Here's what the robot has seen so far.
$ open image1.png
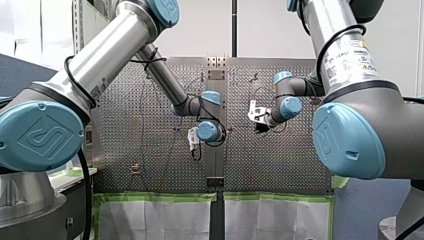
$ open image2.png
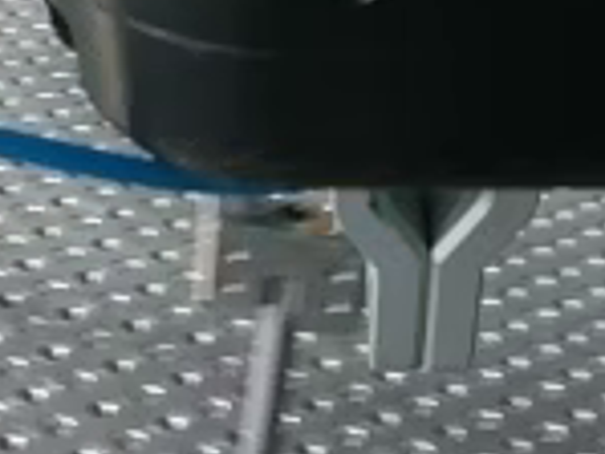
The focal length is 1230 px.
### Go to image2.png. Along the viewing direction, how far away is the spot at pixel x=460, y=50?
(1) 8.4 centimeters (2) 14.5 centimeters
(1) 8.4 centimeters

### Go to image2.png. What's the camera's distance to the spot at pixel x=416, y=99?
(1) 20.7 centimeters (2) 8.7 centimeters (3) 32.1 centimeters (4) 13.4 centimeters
(2) 8.7 centimeters

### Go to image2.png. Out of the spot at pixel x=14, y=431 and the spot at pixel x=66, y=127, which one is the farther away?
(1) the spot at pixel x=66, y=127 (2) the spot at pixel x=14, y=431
(1) the spot at pixel x=66, y=127

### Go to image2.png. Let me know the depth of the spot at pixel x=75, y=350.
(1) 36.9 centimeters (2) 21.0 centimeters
(1) 36.9 centimeters

